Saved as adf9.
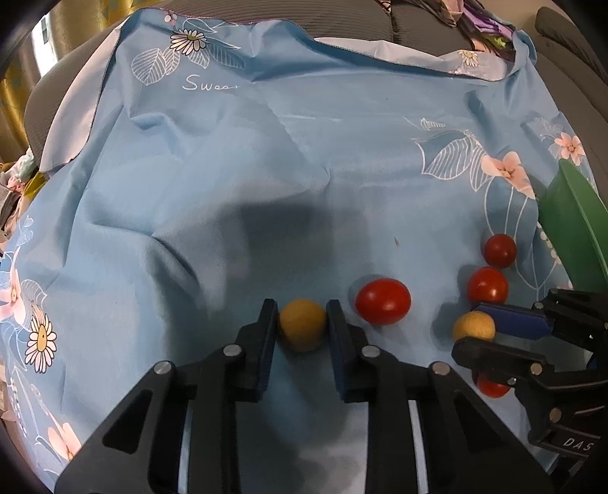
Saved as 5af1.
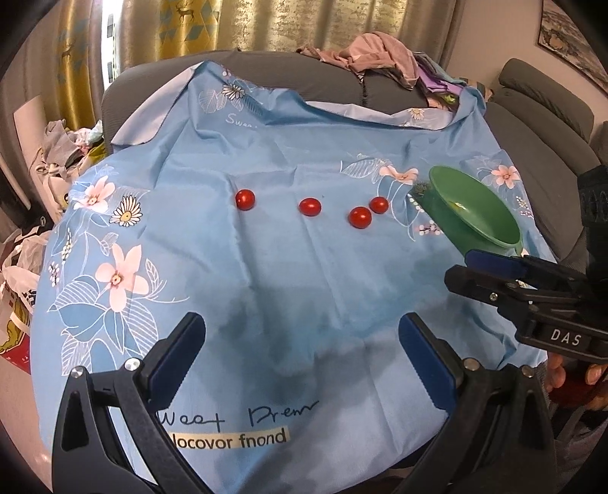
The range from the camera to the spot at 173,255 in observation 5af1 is 23.7 cm.
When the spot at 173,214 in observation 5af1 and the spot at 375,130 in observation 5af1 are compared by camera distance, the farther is the spot at 375,130 in observation 5af1.
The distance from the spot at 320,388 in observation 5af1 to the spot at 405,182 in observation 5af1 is 34.1 cm.
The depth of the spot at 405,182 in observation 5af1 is 36.3 cm.
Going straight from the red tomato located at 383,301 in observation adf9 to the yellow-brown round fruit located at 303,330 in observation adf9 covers 4.2 cm.
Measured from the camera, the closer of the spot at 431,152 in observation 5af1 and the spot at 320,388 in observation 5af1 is the spot at 320,388 in observation 5af1.
